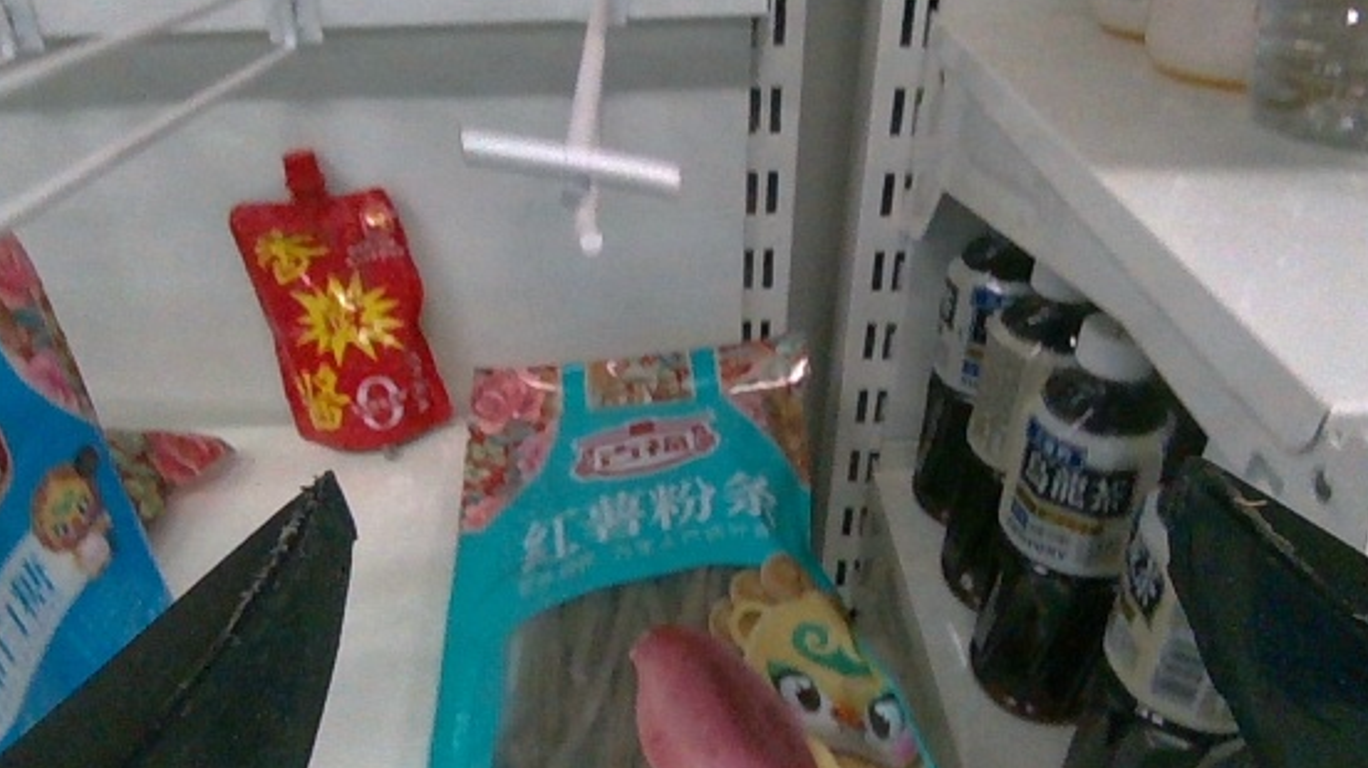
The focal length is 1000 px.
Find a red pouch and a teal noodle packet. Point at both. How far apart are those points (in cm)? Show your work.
Red pouch: pixel (338, 318), depth: about 55.5 cm
Teal noodle packet: pixel (667, 677), depth: about 38.5 cm
Difference across the image: about 22.7 cm
Depth difference = 55.5 - 38.5 = 17.0 cm
Straight-line distance = sqrt(difference across the image^2 + depth difference^2) = sqrt(22.7^2 + 17.0^2) = 28.4 cm
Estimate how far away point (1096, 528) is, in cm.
42.0
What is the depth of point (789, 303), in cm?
62.0
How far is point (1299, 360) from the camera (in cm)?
23.4
